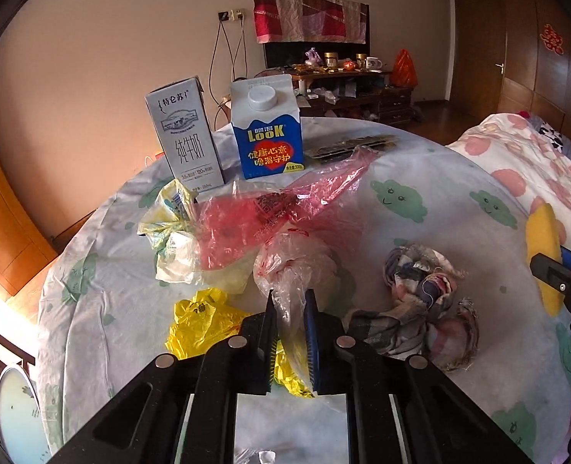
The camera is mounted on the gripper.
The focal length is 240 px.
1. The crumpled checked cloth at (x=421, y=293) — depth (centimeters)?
12 cm
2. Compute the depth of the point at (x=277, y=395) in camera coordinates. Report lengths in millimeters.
112 mm
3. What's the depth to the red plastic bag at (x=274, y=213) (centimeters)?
15 cm
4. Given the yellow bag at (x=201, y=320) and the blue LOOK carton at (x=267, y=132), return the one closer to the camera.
the yellow bag
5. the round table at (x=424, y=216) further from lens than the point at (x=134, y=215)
nope
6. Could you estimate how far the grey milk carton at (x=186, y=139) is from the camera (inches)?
9 in
